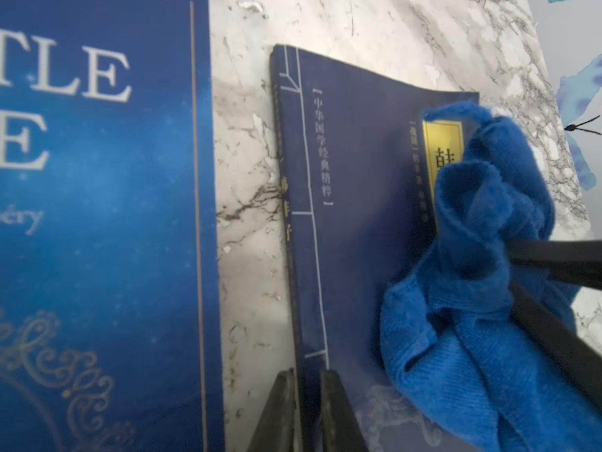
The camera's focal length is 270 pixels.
Q: What's the sideways correction so the jaws line up with the navy book at (354, 202)? A rough figure will do.
A: It's 23 millimetres to the right.
Q: What's the sideways correction so the jaws line up with the yellow title label at (443, 144)? A rough figure will do.
A: It's 71 millimetres to the right.
Q: Tell me the along-axis distance from the gripper's tips to the navy book at (354, 202). A rough figure will do.
A: It's 44 millimetres.
Q: Robot, how far forward along the gripper's pointing direction is the yellow title label at (443, 144) from your fingertips? A rough figure will do.
A: About 72 millimetres, forward only.
